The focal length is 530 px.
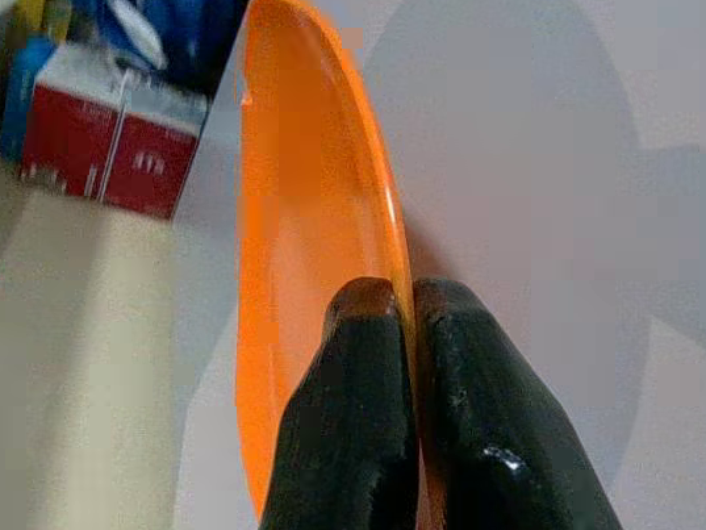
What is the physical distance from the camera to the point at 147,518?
47.0 centimetres

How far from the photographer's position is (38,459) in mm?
476

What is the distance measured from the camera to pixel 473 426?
0.06m

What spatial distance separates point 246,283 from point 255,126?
7.9 centimetres

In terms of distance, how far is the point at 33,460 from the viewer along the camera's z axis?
0.47 m

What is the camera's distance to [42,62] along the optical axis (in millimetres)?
732

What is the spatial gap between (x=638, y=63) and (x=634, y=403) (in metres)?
0.08

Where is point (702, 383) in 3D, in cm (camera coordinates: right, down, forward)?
(6.4, 2.2, 9.7)

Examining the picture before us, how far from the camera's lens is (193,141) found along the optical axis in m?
0.77

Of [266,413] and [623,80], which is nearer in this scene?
[623,80]

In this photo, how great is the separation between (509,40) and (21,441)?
1.712 ft

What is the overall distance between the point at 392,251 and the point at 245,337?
19.6 centimetres

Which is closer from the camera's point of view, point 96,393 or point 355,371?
point 355,371

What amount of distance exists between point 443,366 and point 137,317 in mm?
652

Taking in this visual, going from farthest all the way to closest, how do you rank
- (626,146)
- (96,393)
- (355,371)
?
(96,393), (626,146), (355,371)

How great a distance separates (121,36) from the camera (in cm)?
72.2

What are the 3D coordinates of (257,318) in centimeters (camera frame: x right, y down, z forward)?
(-4.8, 2.7, 27.0)

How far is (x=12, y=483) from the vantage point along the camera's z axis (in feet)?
1.48

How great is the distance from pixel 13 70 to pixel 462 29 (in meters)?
0.74

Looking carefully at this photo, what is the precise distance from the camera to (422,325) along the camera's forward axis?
3.12 inches

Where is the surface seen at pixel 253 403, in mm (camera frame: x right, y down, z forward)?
(-49, 68, 267)

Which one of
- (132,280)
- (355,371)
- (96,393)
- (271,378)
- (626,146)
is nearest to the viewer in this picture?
(355,371)

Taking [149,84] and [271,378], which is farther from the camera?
[149,84]
